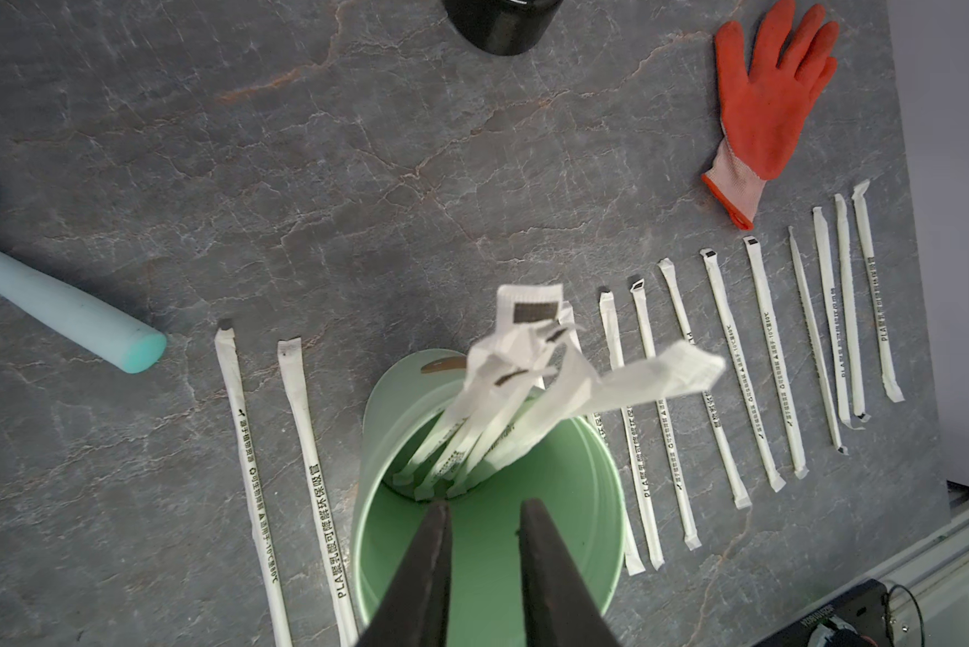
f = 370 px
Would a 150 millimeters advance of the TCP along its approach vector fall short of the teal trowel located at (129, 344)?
No
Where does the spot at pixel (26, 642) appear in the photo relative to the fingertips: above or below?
Below
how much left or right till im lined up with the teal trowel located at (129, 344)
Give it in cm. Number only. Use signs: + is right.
-19.2
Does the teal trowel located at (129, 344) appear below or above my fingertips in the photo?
Above
